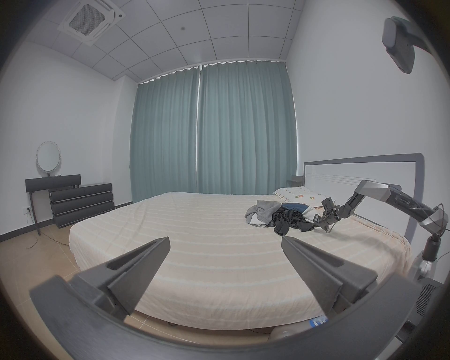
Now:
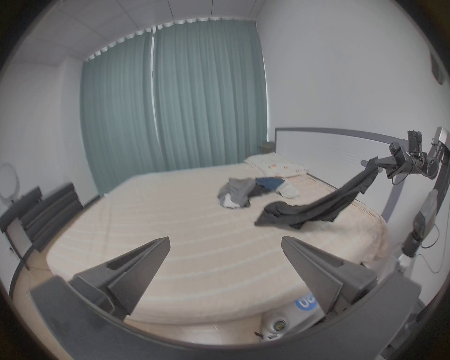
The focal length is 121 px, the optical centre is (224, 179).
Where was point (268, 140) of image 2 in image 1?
[297, 174]
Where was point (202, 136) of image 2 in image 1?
[236, 167]
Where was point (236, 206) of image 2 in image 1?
[261, 223]
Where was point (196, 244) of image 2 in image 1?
[221, 246]
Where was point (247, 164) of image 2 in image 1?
[275, 195]
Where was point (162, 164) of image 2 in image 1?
[196, 187]
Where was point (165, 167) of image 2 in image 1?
[198, 190]
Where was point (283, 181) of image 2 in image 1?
[307, 206]
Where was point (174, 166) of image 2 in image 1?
[207, 191]
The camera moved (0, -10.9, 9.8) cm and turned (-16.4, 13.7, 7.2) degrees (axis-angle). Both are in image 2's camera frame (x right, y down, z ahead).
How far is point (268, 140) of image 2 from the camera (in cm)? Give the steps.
Same point in image 1: (297, 174)
Lens distortion: too large to triangulate
Estimated depth ≈ 181.6 cm
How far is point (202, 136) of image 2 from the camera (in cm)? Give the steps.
Same point in image 1: (236, 167)
Lens distortion: small
Without the rotation = (236, 167) rotated by (16.4, -13.7, -7.2) degrees = (203, 130)
Disparity in y = 130 - 136 = -6 px, too small to triangulate
Estimated depth ≈ 172.1 cm
